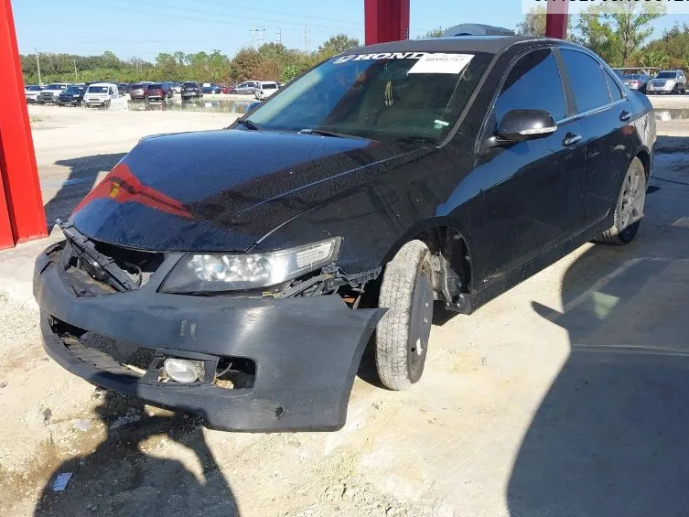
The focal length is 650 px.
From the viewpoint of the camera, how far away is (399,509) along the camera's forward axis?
7.76ft

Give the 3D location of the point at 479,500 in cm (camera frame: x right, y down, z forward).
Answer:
(50, 90, 239)

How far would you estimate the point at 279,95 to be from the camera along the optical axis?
13.9 ft

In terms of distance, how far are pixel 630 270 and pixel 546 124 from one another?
2.07 meters

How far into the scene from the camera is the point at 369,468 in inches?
102

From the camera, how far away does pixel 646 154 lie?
5.35 meters

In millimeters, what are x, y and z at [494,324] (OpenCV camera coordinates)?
(919, 403, 3948)

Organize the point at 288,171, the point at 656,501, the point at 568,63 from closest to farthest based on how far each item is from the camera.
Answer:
the point at 656,501 → the point at 288,171 → the point at 568,63

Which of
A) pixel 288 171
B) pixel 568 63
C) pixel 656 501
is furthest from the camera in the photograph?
pixel 568 63

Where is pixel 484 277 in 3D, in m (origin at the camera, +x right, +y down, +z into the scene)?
(0.73, 0.10, 3.36)

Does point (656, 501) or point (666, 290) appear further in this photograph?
point (666, 290)

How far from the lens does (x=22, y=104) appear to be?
5.91 metres

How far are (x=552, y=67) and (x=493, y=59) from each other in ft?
2.27

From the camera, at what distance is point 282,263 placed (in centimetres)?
237

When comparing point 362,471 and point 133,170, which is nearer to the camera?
point 362,471

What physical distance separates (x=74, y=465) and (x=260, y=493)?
2.73ft

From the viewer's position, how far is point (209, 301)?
7.65 ft

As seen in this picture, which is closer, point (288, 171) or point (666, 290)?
point (288, 171)

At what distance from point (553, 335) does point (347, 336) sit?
6.03 ft

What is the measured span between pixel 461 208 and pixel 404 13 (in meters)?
5.55

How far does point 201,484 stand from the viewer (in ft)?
8.38

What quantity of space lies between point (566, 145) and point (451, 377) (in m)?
1.64

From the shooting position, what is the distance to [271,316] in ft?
7.55
